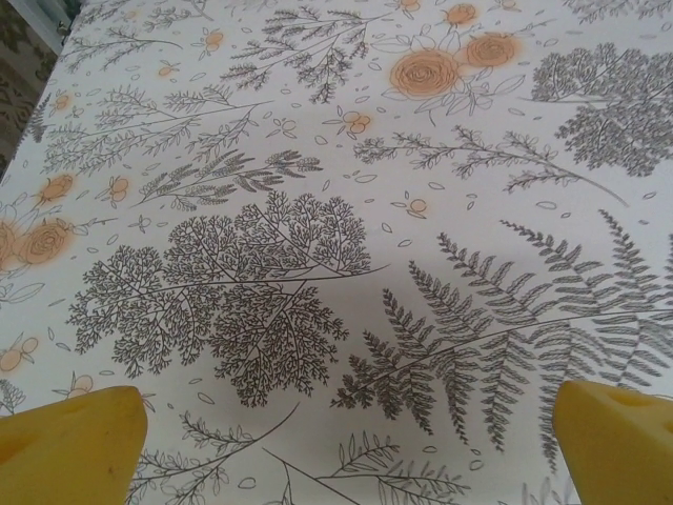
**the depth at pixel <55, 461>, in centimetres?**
Approximately 6.4cm.

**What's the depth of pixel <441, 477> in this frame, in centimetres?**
Pixel <441, 477> sits about 14.8cm away.

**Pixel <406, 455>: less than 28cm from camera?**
yes

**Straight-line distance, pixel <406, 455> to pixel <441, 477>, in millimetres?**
Straight line: 14mm.

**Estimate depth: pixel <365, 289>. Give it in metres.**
The camera is 0.187m from pixel <365, 289>.

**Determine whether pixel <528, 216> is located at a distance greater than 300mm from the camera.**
no

